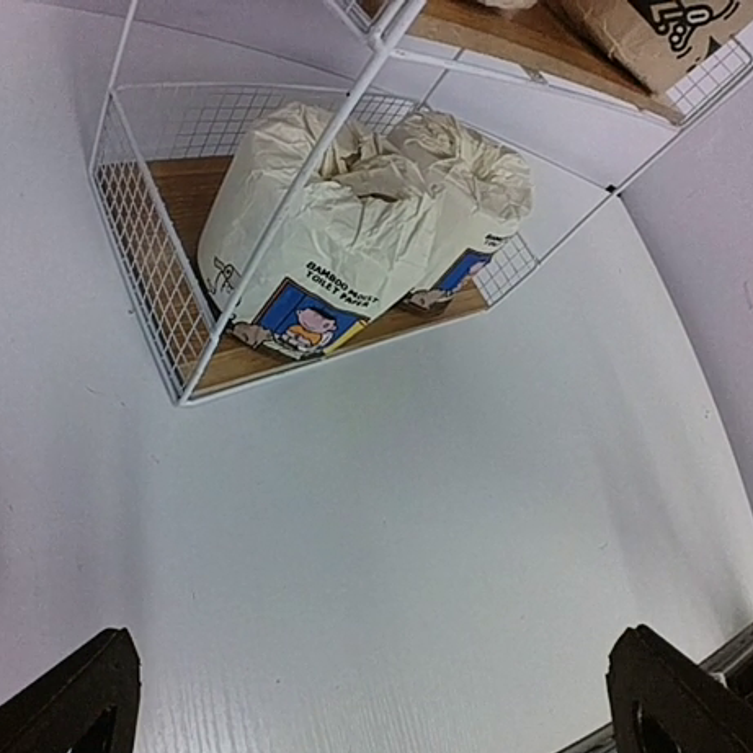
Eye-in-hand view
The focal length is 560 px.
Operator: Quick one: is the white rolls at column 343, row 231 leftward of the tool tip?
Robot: Yes.
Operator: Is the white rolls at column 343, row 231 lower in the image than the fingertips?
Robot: No.
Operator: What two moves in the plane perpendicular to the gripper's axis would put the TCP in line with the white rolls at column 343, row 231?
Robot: Left: 1.6cm, up: 4.2cm.
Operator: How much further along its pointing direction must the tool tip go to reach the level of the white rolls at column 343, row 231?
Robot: 20.6cm.
